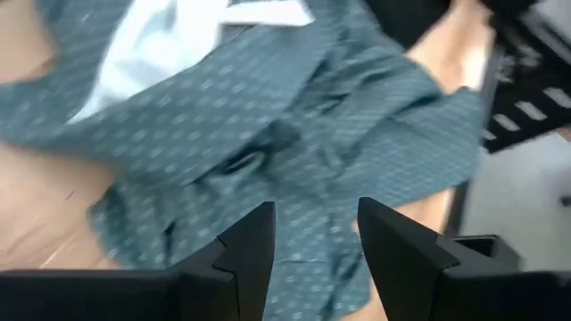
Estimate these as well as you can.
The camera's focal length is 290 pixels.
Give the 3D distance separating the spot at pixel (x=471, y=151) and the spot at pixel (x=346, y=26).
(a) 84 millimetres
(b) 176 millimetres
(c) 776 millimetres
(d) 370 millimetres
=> (b) 176 millimetres
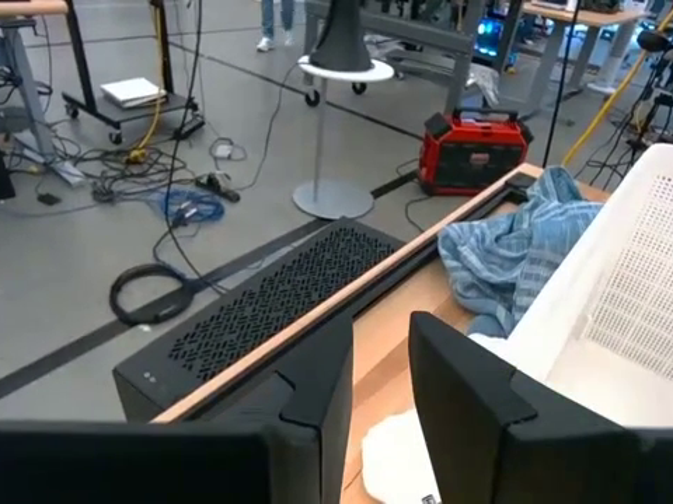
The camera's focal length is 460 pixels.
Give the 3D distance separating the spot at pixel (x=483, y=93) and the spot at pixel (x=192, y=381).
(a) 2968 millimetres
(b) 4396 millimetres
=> (a) 2968 millimetres
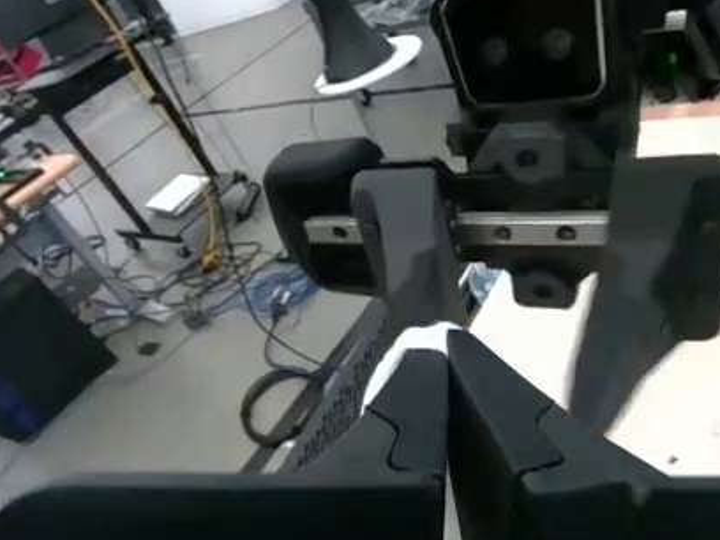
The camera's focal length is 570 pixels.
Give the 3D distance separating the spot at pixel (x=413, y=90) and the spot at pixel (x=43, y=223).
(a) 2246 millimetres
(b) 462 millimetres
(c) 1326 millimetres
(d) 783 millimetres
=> (a) 2246 millimetres
